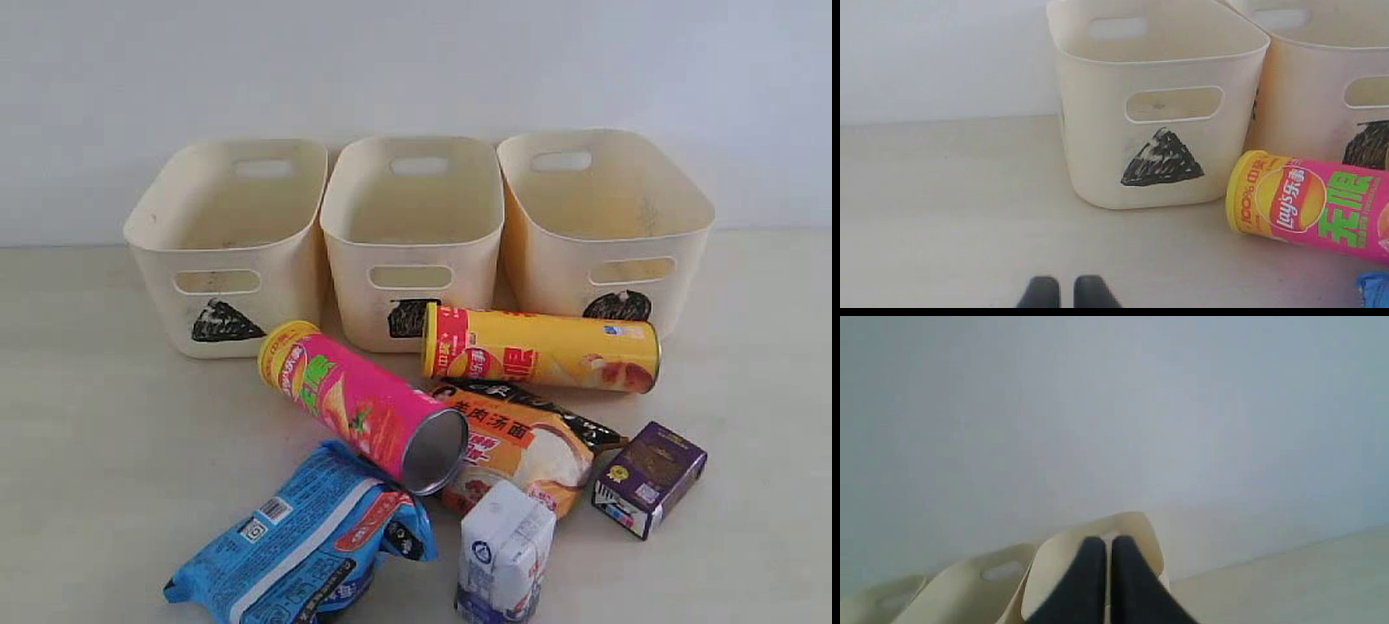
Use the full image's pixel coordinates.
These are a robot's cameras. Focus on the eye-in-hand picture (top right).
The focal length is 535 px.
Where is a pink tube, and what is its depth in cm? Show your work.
Location: (1326, 206)
Edge pixels: (1320, 246), (1336, 163)
Size in the image = sqrt((1336 - 1320)**2 + (246 - 163)**2) = 85 px
Real size ~ 5.5 cm
Depth = focal length * real size / size in the image = 535 * 5.5 / 85 = 34.6 cm
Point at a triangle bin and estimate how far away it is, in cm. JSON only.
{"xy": [1100, 160], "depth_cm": 46.2}
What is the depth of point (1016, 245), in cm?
45.2
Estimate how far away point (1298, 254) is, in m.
0.43
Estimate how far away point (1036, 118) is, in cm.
68.6
